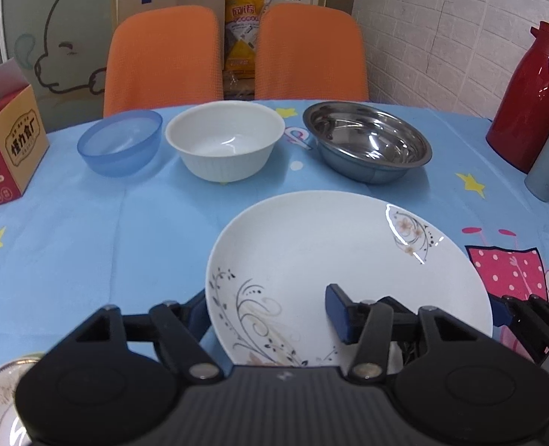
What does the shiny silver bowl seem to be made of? Polished metal
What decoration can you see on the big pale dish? It has a swirling floral pattern near its rim.
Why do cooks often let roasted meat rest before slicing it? Resting helps the meat keep more of its juices when it is cut.
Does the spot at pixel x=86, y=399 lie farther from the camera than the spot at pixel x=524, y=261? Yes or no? no
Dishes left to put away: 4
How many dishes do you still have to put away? There are 4 dishes left to put away.
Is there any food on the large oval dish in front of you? No, the large oval dish is empty.
